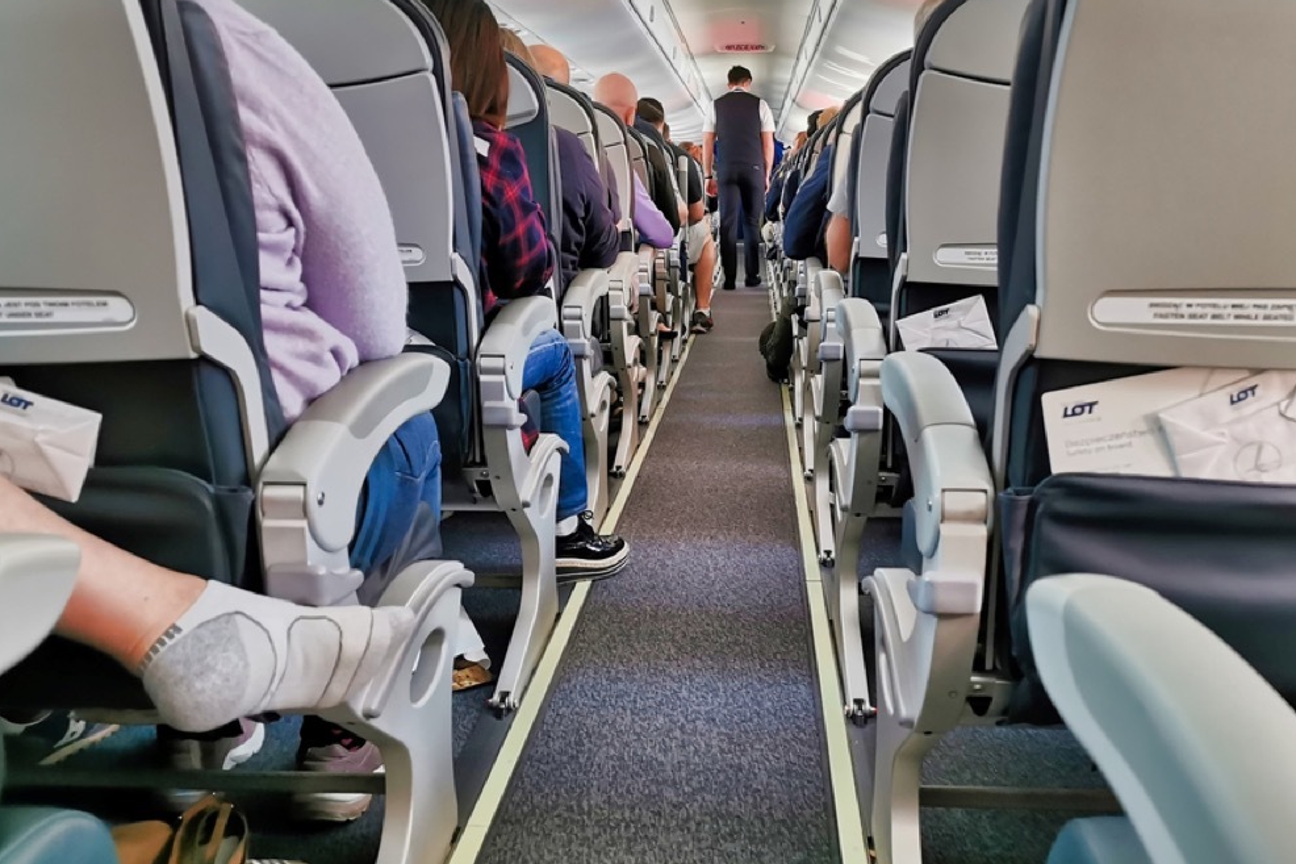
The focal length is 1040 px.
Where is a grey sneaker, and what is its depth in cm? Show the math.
Position in the image: (208, 754)
Edge pixels: (161, 792), (262, 726)
Span in pixels = √((262 - 161)² + (792 - 726)²) = 121 px
Physical span ≈ 15.4 cm
Depth = focal length · physical span / span in pixels = 1040 · 15.4 / 121 = 132.4 cm
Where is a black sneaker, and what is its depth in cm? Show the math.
Position in the image: (54, 738)
Edge pixels: (8, 742), (120, 726)
Span in pixels = √((120 - 8)² + (742 - 726)²) = 113 px
Physical span ≈ 15.1 cm
Depth = focal length · physical span / span in pixels = 1040 · 15.1 / 113 = 139.0 cm
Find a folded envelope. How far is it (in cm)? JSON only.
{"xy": [1263, 432], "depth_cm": 85.9}
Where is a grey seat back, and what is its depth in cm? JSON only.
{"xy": [394, 138], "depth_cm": 133.2}
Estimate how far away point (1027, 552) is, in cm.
88.9
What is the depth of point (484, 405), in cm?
146.8
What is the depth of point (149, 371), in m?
0.889
